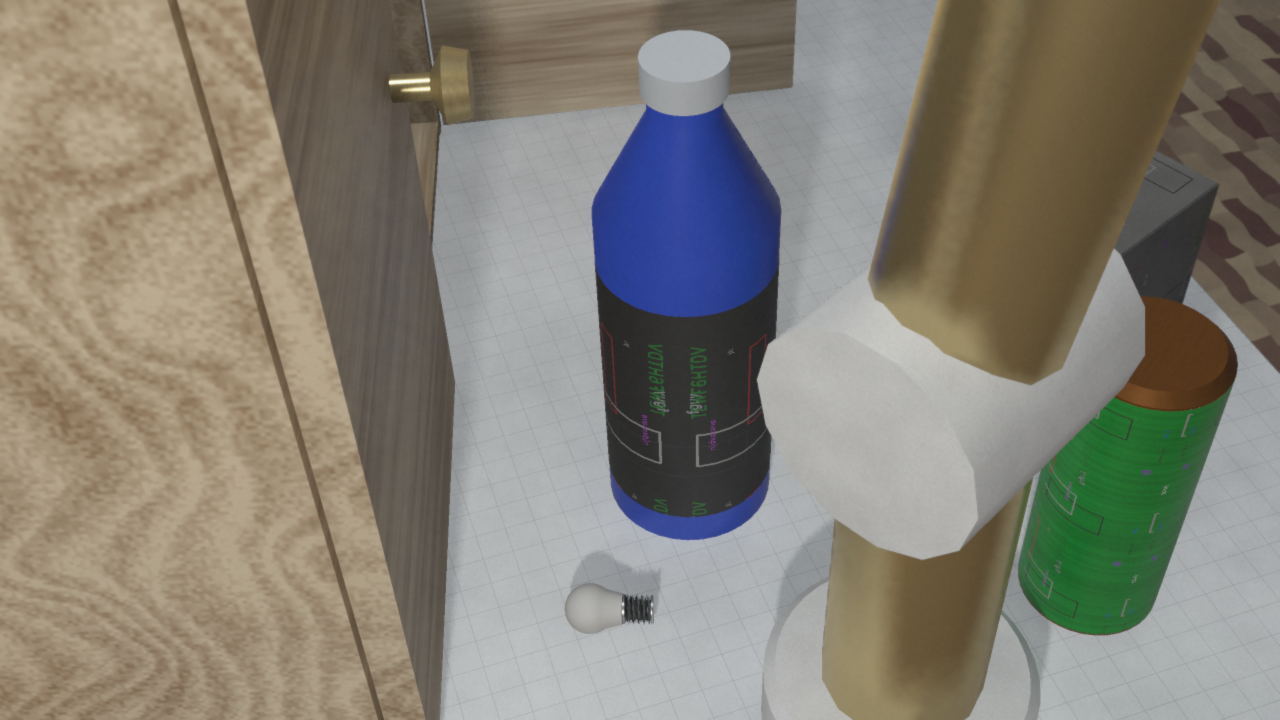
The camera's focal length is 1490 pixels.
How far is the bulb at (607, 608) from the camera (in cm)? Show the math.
Real size ≈ 3.4 cm
Edge pixels: (565, 608), (653, 608)
Apparent size = 653 - 565 = 88 px
Distance = focal length * real size / apparent size = 1490 * 3.4 / 88 = 57.6 cm
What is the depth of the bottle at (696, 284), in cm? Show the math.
Real size ≈ 6.5 cm
Edge pixels: (596, 281), (777, 288)
Apparent size = sqrt((777 - 596)^2 + (288 - 281)^2) = 181 px
Distance = focal length * real size / apparent size = 1490 * 6.5 / 181 = 53.5 cm
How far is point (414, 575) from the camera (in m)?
0.508
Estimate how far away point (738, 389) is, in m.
0.554
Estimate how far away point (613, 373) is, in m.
0.562
